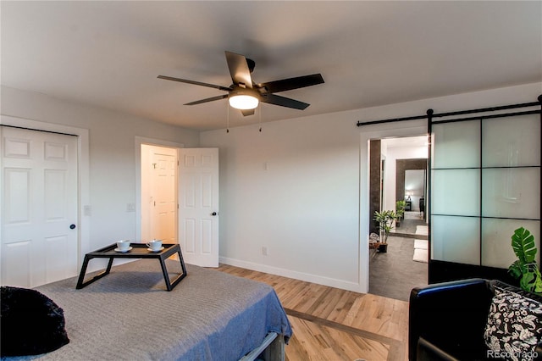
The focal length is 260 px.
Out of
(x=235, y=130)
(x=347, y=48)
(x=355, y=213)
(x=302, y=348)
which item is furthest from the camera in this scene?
(x=235, y=130)

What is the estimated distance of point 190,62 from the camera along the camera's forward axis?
6.77 ft

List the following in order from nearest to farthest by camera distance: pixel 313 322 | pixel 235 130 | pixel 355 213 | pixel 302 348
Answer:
pixel 302 348 → pixel 313 322 → pixel 355 213 → pixel 235 130

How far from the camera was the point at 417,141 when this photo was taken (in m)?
6.21

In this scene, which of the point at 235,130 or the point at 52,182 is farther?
the point at 235,130

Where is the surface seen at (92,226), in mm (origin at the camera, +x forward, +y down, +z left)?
(3223, 571, 2205)

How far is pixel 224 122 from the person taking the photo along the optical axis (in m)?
4.09

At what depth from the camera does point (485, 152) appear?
2.72 meters

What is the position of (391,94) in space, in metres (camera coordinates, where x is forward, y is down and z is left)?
(2.82, -0.93, -1.31)

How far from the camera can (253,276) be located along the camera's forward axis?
3918 millimetres

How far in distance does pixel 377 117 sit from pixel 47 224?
4035mm

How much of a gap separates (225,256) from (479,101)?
411 centimetres

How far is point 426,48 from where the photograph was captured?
72.9 inches

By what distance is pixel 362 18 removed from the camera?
4.94 ft

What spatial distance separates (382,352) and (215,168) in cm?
333

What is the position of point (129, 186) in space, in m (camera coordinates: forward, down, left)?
(3.65, 0.09, 1.98)

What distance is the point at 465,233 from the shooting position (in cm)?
281

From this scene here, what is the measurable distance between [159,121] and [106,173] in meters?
1.11

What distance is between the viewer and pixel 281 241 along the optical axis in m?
4.00

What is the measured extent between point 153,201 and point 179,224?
1.23 metres

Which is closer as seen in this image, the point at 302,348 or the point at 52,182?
the point at 302,348

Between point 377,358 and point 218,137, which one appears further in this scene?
point 218,137

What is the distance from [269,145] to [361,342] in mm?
2801
